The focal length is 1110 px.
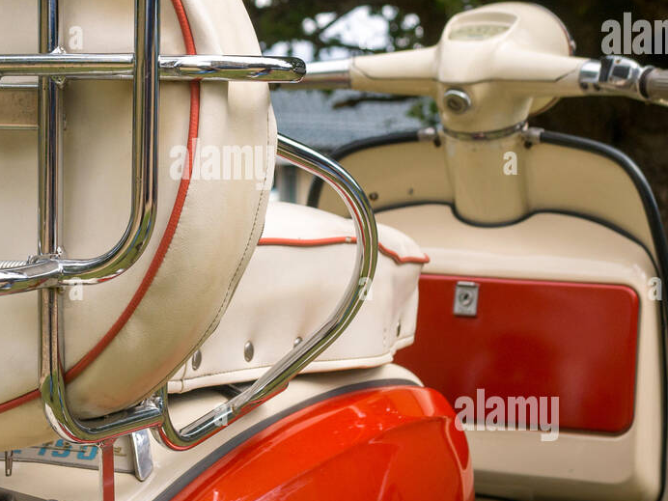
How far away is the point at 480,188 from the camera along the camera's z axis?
7.58 ft

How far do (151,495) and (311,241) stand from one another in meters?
0.42

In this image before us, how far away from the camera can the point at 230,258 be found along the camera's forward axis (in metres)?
1.02

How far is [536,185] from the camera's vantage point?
234 cm

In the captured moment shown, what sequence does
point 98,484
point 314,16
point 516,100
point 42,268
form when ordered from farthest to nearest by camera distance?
point 314,16, point 516,100, point 98,484, point 42,268

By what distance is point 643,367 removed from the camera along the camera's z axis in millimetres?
2218

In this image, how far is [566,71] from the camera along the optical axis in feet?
6.75

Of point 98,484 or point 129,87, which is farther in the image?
point 98,484

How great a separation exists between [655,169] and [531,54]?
147 inches

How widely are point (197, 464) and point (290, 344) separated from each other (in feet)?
0.82

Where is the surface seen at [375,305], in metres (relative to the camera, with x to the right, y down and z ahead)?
(0.06, 0.08, 1.60)

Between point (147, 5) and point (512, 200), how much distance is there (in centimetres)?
153

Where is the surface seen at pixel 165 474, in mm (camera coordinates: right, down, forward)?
(-192, 256, 1259)

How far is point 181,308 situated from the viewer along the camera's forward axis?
992mm

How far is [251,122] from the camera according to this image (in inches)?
40.7

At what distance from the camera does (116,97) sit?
3.16 ft

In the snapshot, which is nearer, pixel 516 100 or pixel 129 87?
pixel 129 87

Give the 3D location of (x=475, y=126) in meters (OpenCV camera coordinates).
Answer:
(0.27, -0.24, 2.19)

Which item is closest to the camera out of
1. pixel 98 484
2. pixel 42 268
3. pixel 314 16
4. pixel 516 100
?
pixel 42 268

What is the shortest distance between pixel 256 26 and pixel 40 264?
5.46 metres

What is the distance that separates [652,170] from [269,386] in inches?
184

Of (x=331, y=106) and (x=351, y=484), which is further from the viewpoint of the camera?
(x=331, y=106)

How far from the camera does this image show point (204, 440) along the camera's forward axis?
4.21 ft
